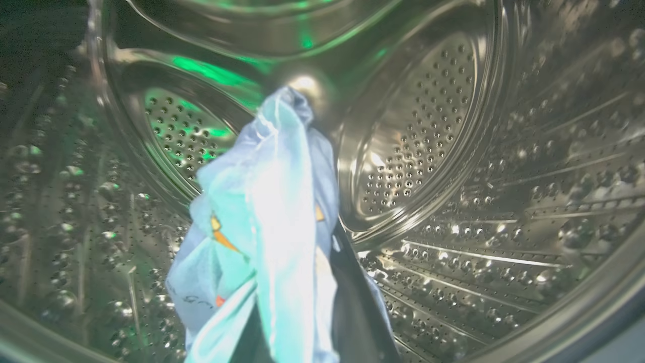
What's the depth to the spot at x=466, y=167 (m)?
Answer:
Depth: 0.319 meters.
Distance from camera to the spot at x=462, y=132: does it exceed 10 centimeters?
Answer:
yep
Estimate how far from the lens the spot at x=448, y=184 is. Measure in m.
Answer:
Roughly 0.334 meters.
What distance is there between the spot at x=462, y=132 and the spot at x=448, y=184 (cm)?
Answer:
7.1 centimeters
